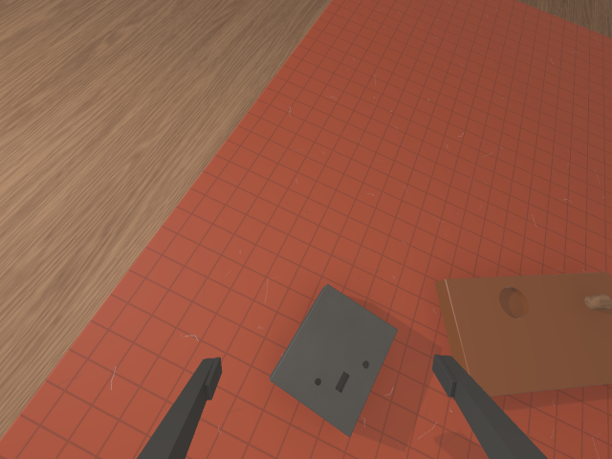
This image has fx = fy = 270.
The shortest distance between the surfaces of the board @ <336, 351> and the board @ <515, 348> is 4.5 cm.
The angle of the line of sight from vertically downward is 23°.
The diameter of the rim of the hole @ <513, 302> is 2.3 cm.
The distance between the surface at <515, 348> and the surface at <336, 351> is 12.9 cm.
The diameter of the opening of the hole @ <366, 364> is 0.5 cm.
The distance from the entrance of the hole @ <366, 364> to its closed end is 0.3 cm.
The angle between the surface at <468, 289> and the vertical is 90°.
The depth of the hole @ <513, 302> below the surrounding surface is 0.5 cm.
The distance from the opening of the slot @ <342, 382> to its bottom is 0.5 cm.
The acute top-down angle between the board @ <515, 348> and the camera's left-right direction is 4°.
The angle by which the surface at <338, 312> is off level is 0°.
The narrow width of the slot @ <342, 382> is 0.5 cm.
